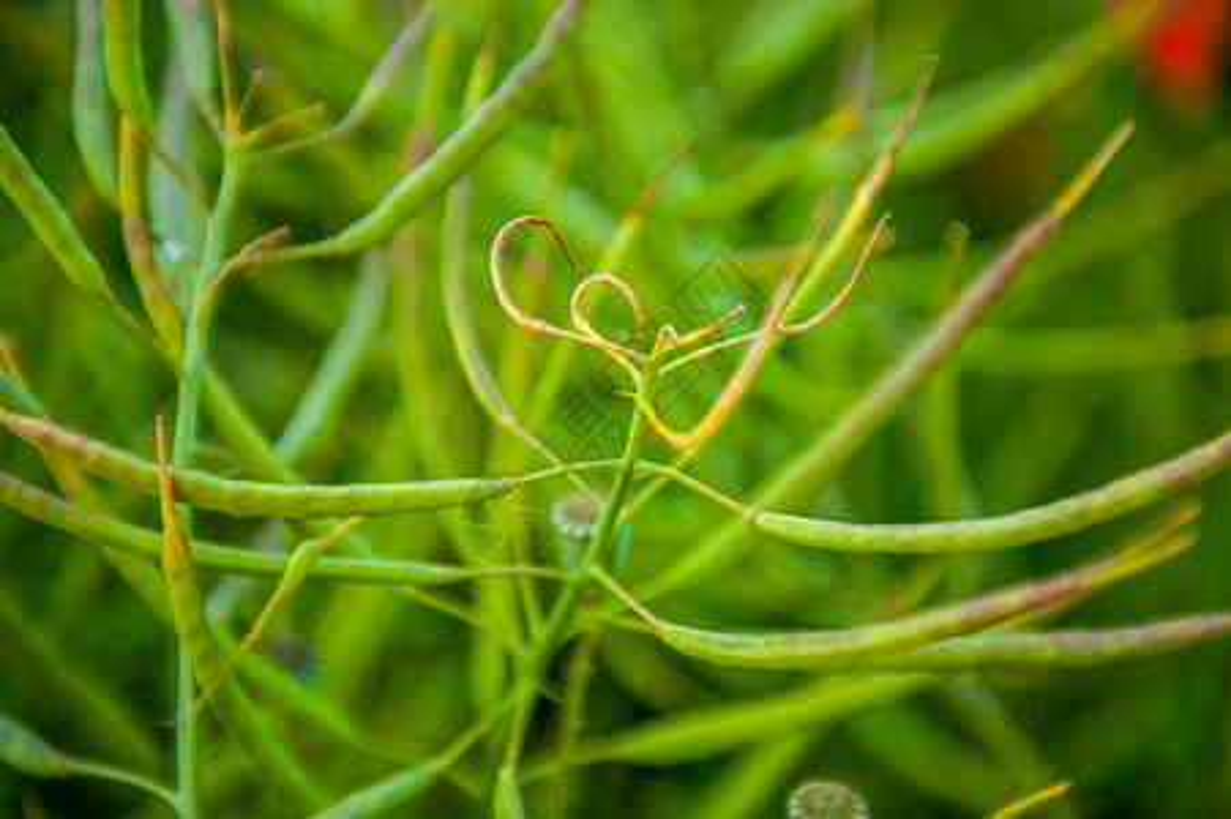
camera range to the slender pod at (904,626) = 21.2 cm
